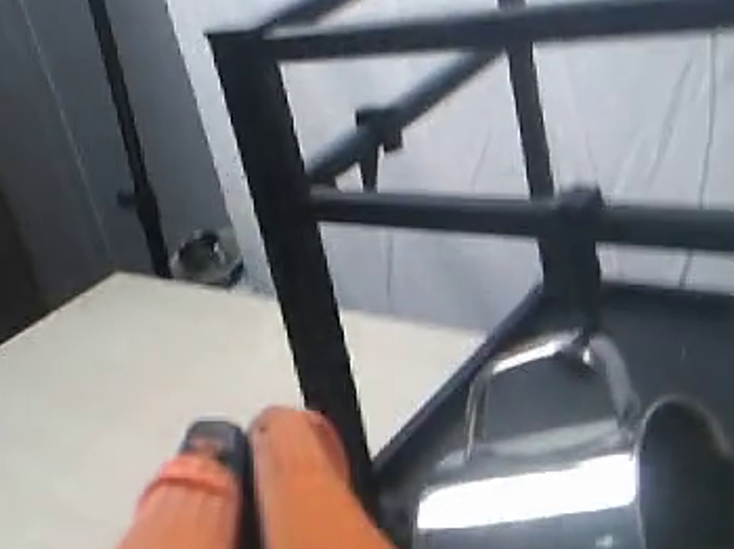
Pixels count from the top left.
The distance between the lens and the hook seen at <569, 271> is 0.31 m.
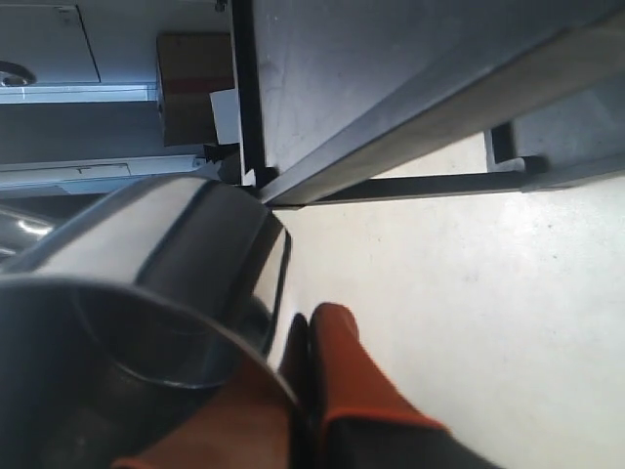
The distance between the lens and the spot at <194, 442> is 0.06 m.
